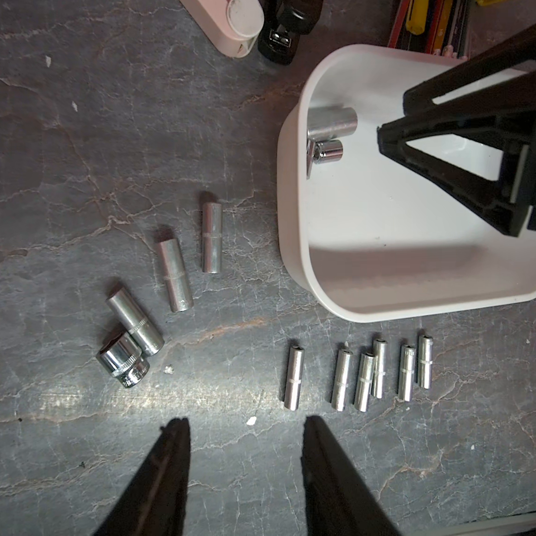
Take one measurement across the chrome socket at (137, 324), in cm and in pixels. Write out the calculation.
Physical size ~ 4.8 cm
Edges: (114, 292), (157, 351)
Size in the image = sqrt((157 - 114)**2 + (351 - 292)**2) = 73 px
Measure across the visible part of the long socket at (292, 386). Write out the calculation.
Physical size ~ 5.1 cm
Edges: (290, 409), (297, 346)
Size in the image = sqrt((297 - 290)**2 + (409 - 346)**2) = 63 px
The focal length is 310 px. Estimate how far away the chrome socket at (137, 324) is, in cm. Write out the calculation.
Depth = focal length * physical size / size in the image = 310 * 4.8 / 73 = 20.4 cm
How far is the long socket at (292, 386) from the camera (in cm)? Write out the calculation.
Depth = focal length * physical size / size in the image = 310 * 5.1 / 63 = 25.1 cm
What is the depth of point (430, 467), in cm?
31.3
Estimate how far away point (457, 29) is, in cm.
25.5
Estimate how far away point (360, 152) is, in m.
0.269
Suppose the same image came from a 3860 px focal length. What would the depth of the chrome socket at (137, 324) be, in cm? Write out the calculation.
Depth = focal length * physical size / size in the image = 3860 * 4.8 / 73 = 253.8 cm
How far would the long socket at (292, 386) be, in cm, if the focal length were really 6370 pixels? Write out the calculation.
Depth = focal length * physical size / size in the image = 6370 * 5.1 / 63 = 515.7 cm
